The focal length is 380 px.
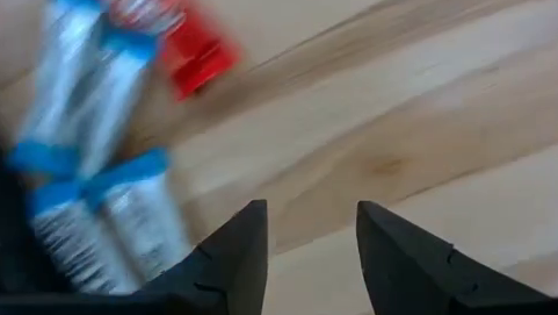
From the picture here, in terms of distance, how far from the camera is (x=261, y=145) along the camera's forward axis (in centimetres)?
18.2

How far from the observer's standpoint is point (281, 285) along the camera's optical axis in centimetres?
19.4

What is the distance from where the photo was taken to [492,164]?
0.165m

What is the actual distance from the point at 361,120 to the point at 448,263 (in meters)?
0.109

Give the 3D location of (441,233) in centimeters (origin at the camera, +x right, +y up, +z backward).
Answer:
(7.5, -3.5, -17.4)

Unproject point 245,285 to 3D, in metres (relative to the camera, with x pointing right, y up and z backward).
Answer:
(-0.006, -0.023, -0.069)

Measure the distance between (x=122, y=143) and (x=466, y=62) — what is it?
0.555ft

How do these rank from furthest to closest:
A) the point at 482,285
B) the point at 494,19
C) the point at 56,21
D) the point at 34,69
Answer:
the point at 34,69, the point at 56,21, the point at 494,19, the point at 482,285

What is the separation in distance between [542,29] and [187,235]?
0.616 ft

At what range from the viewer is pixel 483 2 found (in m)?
0.153

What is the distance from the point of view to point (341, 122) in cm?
17.3

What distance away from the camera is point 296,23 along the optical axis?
0.552 feet

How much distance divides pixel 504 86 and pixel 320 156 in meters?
0.084

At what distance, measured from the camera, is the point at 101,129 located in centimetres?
18.0

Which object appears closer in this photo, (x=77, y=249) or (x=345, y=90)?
(x=345, y=90)

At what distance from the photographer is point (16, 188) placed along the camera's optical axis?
0.195 metres

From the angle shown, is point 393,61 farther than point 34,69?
No
